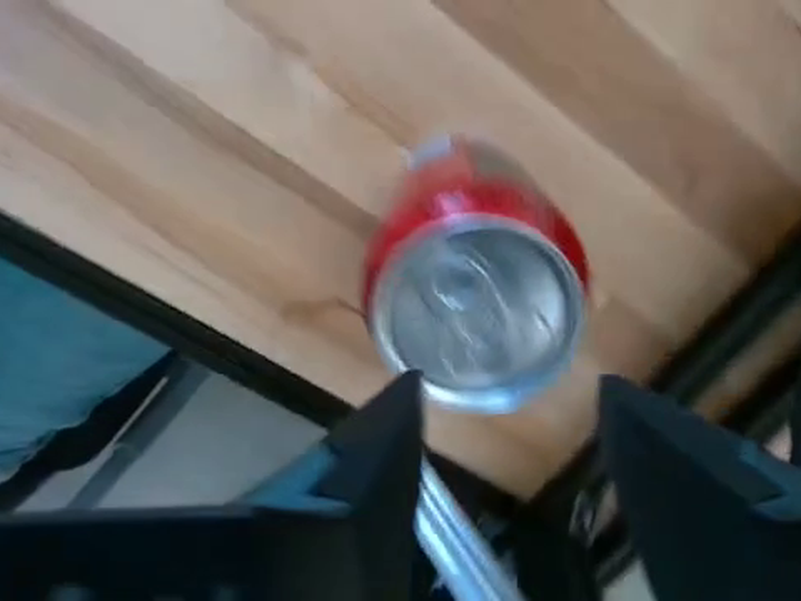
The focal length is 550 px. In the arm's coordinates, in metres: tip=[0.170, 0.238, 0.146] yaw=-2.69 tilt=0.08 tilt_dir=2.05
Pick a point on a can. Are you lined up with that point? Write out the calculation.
Can: at (476, 272)
Spot straight below the gripper: (513, 317)
Offset right in the picture ~ -0.010 m
Offset up in the picture ~ 0.012 m
Picture right, in the arm's axes = (cos(yaw), sin(yaw)) = (cos(-2.69), sin(-2.69)) = (-0.900, -0.436)
Picture up, in the arm's axes = (-sin(yaw), cos(yaw)) = (0.436, -0.900)
Move = offset right * picture right + offset up * picture up = -0.010 * (-0.900, -0.436) + 0.012 * (0.436, -0.900) = (0.014, -0.006) m
Goal = tip + move = (0.170, 0.238) + (0.014, -0.006) = (0.184, 0.232) m
Distance to move = sqrt(0.014**2 + (-0.006)**2) = 0.015 m
Lined up (within 0.02 m)? 0.015 < 0.02, so yes
